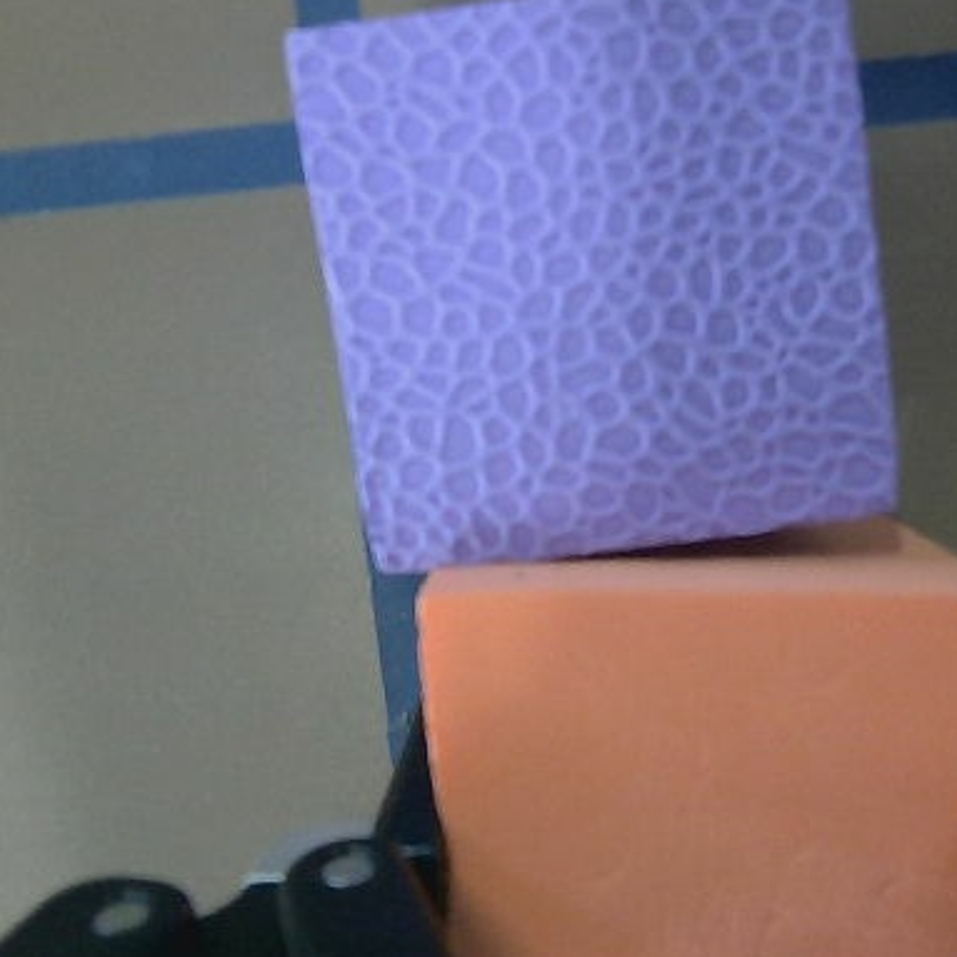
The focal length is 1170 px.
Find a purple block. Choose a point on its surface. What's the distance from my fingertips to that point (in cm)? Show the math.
Where the fingertips would meet: at (694, 751), depth ≈ 15.9 cm
Purple block: at (590, 283), depth ≈ 11.8 cm
Ahead = object depth − fingertip depth = 11.8 − 15.9 = -4.1 cm
Right of the fingertips ≈ -1.3 cm
Down from the fingertips ≈ -5.7 cm
Total distance = √(ahead² + right² + down²) = √((-4.1)² + (-1.3)² + (-5.7)²) = 7.1 cm
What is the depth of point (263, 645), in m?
0.20
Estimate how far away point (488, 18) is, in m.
0.11
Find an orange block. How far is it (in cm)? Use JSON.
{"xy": [720, 823], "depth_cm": 11.9}
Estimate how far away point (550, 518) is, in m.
0.12
